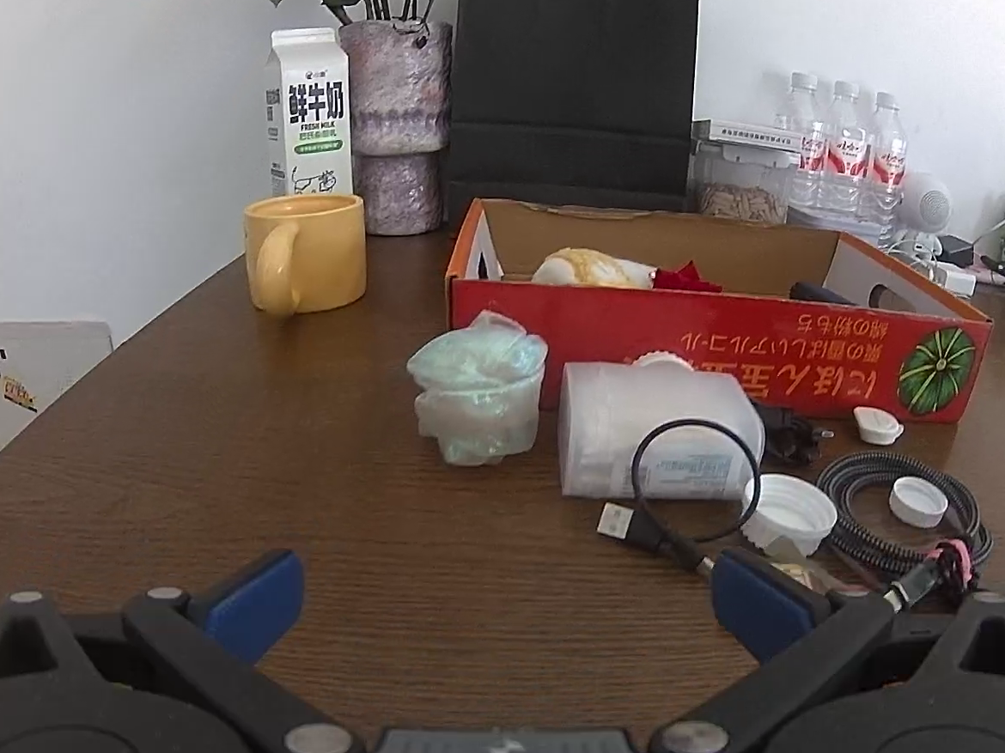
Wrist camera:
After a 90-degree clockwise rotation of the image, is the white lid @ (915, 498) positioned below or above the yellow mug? below
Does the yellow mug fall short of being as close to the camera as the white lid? yes
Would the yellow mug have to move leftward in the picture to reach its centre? no
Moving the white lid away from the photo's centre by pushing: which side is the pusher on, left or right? left
